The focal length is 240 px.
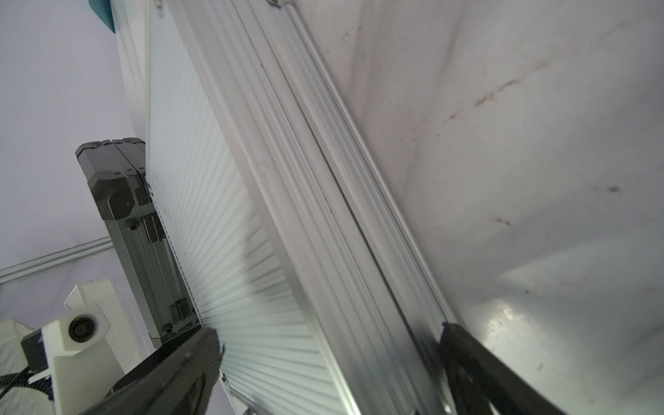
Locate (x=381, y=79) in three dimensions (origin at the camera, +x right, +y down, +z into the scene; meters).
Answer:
(0.023, -0.055, 0.108)

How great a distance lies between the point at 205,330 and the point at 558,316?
0.13 meters

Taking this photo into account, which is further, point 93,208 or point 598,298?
point 93,208

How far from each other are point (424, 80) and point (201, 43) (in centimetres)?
8.7

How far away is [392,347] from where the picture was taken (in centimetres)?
8.8

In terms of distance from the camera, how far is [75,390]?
18.6cm

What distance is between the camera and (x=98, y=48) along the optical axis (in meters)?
0.41

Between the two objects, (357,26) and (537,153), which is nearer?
(537,153)

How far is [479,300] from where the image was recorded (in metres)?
0.11

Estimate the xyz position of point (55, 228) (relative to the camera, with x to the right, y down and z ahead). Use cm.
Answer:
(-75.7, 5.4, 62.7)

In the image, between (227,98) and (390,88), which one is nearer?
(227,98)

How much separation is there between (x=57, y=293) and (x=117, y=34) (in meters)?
0.72

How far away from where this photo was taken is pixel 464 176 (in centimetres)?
9.8

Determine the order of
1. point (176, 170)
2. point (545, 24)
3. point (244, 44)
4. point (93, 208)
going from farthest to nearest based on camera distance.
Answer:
point (93, 208)
point (176, 170)
point (244, 44)
point (545, 24)

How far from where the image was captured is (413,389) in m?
0.09

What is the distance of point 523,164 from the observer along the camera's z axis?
84 mm

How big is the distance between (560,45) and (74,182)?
860 millimetres

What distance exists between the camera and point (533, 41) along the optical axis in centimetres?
7.3

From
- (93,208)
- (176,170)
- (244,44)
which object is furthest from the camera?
(93,208)

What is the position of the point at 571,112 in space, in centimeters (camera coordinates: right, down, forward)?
(7.2, -2.7, 7.3)

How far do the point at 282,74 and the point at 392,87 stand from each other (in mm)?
50

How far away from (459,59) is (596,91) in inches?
1.56

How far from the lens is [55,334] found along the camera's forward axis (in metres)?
0.20
